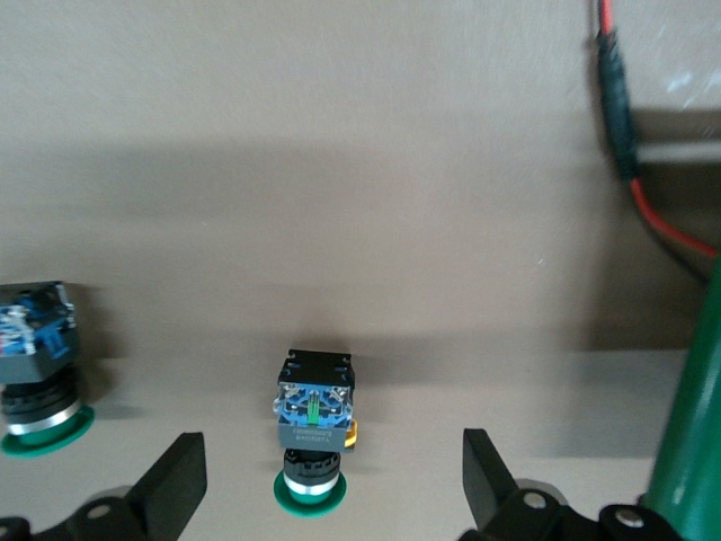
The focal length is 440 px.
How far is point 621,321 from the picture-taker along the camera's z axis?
0.707ft

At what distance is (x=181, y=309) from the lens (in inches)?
8.45

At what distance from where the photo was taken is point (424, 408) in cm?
23.8

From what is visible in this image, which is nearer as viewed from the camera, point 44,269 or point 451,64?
point 451,64

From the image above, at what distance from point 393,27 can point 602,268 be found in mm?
142

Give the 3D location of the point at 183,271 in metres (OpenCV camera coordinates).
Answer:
(-0.086, -0.002, 0.207)

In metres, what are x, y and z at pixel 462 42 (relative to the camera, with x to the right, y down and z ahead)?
(0.039, -0.092, 0.171)

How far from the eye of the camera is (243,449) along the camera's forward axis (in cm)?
24.9

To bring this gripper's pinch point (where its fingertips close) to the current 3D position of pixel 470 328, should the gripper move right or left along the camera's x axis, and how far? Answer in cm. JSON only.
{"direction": "right", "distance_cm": 6.4}

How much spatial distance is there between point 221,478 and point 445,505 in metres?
0.136

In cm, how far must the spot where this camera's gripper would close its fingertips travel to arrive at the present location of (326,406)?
3.9

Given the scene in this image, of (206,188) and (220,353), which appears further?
(220,353)

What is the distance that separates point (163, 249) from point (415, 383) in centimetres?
14.2

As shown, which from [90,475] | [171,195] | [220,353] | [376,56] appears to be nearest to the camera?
[376,56]

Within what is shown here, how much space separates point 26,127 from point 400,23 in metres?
0.161

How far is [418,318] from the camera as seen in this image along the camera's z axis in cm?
21.7

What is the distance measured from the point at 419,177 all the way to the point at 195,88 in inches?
3.93

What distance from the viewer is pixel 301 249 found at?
0.203m

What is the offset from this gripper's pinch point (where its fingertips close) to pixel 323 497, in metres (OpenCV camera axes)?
(-0.010, 0.052, 0.060)

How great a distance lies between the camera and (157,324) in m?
0.218

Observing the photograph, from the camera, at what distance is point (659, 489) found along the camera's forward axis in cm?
18.0

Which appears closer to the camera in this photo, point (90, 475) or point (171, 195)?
point (171, 195)

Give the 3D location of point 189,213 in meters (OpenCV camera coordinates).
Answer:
(-0.079, -0.028, 0.196)

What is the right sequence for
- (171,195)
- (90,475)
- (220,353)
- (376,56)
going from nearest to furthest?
1. (376,56)
2. (171,195)
3. (220,353)
4. (90,475)

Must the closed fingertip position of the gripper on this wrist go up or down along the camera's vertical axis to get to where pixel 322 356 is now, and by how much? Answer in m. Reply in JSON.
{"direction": "up", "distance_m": 0.021}

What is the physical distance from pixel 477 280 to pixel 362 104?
0.096 metres

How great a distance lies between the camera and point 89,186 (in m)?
0.191
